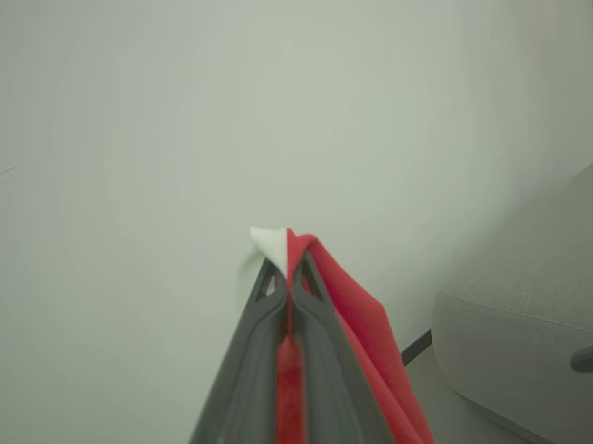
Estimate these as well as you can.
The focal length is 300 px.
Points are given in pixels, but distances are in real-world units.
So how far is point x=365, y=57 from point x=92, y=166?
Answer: 0.715 m.
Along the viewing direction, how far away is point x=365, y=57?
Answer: 0.818 m.
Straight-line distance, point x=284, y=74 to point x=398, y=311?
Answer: 0.722 m.
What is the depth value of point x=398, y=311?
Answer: 0.884 m.
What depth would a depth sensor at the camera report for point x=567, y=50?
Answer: 1.186 m.
